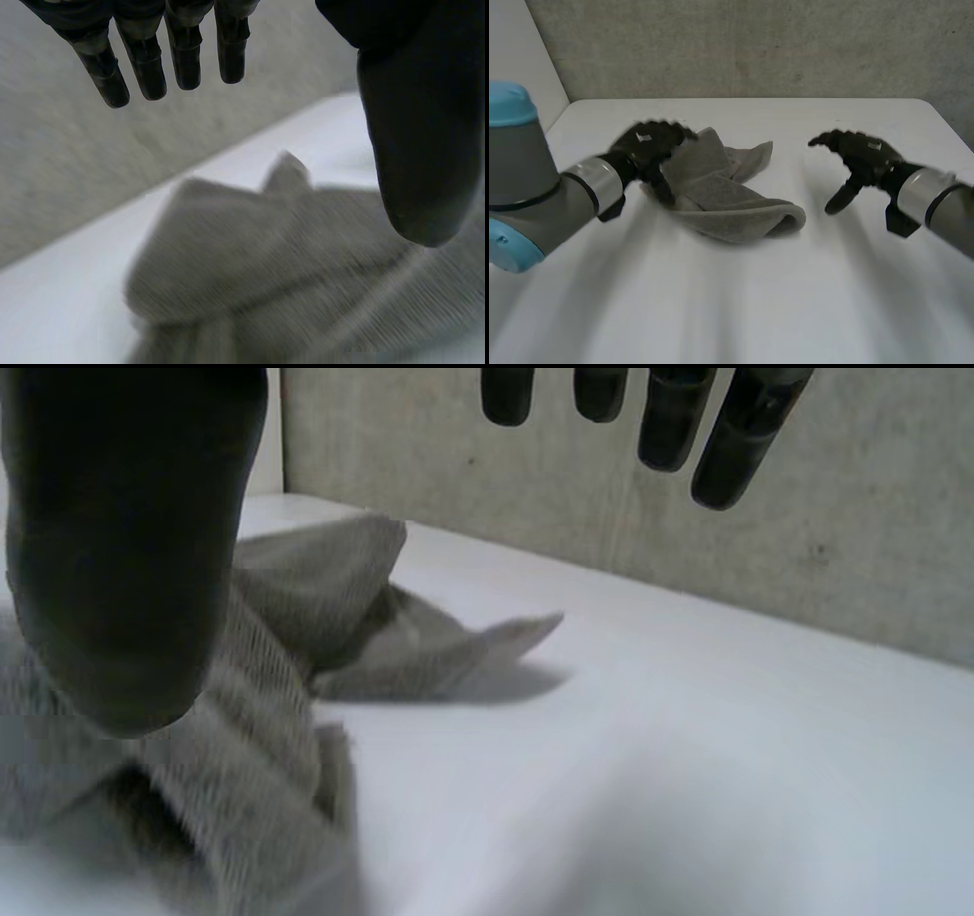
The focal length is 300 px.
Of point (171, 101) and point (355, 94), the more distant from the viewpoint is point (355, 94).
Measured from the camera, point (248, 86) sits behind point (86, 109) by 214 mm.
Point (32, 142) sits 520 mm from the camera.
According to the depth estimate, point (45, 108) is 524 mm from the camera.
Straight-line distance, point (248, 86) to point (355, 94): 355 mm.
